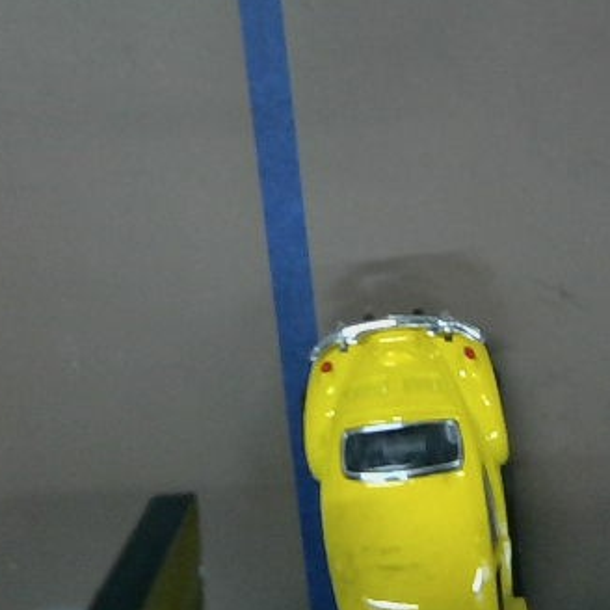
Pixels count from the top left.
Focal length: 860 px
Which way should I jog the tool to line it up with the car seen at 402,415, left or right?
Left

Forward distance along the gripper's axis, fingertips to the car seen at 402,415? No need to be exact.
0.03 m

